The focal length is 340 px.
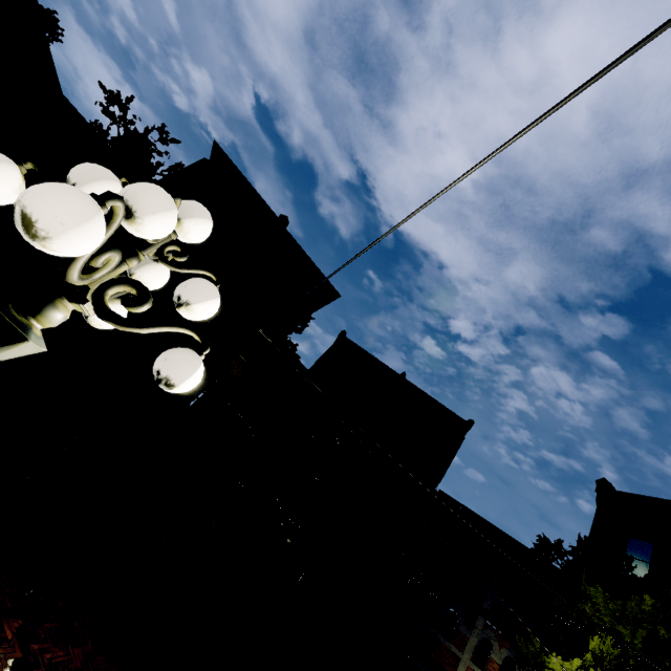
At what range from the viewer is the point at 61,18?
233 feet

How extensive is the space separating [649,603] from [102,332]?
77.0 ft

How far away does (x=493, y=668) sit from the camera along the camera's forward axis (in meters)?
14.1

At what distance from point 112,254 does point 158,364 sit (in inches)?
22.4

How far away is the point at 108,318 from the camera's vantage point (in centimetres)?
170

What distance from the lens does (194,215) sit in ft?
6.27

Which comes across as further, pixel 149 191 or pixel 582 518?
pixel 582 518

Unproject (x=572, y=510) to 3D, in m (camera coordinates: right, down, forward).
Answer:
(55.34, 40.68, 78.19)

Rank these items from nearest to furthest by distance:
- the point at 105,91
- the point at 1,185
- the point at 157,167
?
the point at 1,185, the point at 105,91, the point at 157,167

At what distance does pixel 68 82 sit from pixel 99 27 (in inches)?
543

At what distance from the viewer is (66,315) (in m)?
1.62

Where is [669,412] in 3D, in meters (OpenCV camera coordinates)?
(78.26, 18.06, 78.62)

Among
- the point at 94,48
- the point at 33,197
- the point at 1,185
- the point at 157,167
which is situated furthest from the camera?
the point at 94,48

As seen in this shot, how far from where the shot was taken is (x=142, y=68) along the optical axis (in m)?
78.5

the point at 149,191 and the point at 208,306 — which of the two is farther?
the point at 208,306

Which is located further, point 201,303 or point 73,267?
point 201,303

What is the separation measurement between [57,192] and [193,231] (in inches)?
34.0

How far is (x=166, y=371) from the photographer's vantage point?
1710 mm

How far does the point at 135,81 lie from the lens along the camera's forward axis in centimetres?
7856

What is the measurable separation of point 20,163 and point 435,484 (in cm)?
2090

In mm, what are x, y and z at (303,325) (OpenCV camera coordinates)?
(-1541, -480, 16172)

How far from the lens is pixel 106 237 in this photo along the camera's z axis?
1.42m

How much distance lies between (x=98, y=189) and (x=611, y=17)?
126562 millimetres
